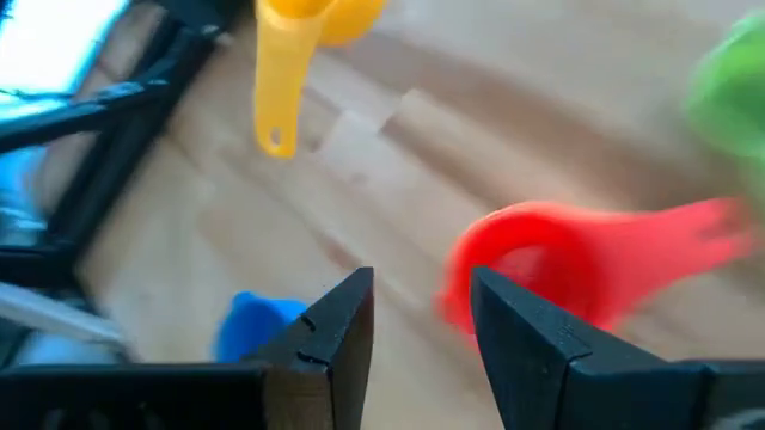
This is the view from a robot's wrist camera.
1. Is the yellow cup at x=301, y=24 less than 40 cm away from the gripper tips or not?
yes
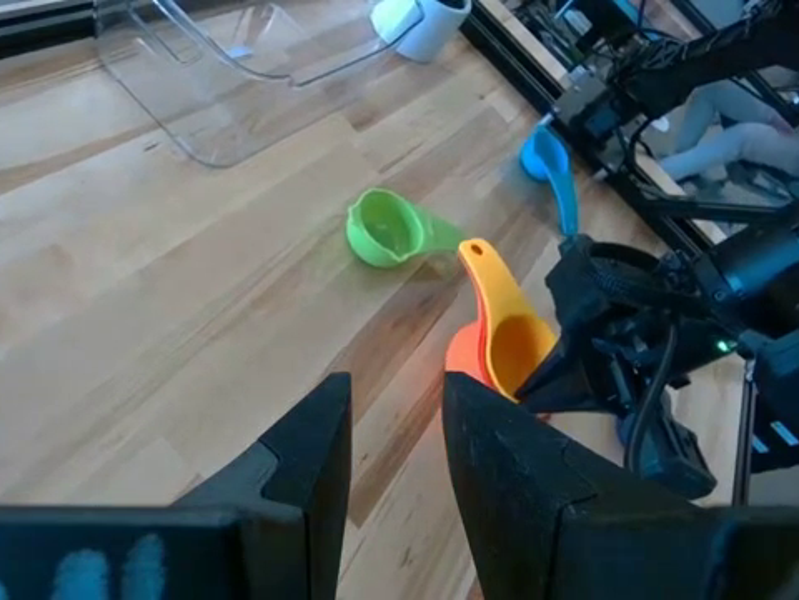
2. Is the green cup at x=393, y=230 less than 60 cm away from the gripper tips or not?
yes
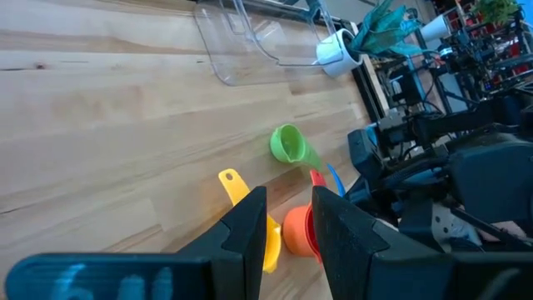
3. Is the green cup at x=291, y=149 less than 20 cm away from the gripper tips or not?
no
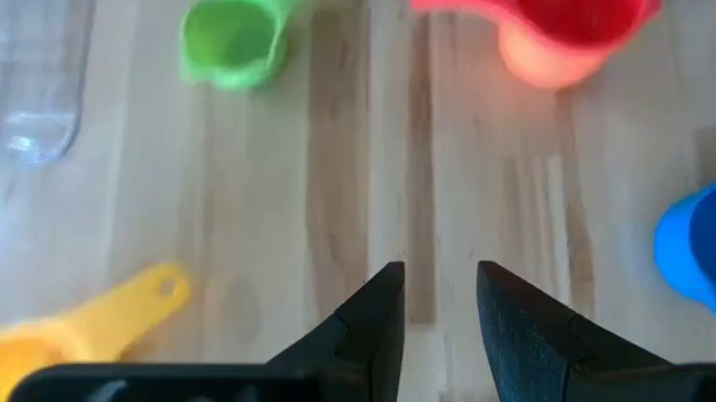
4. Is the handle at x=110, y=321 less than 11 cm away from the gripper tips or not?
no
